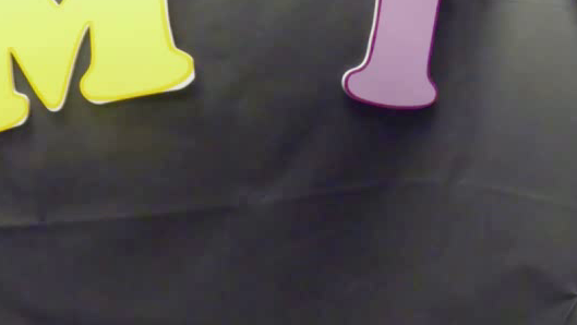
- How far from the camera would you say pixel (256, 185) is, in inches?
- 18.7 in
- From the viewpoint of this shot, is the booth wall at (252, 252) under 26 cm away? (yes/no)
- No
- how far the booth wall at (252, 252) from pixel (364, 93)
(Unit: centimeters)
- 30.4 cm
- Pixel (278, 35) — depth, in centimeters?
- 40.9 cm
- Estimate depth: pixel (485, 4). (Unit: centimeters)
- 40.0 cm
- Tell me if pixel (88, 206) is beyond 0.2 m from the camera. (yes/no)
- Yes
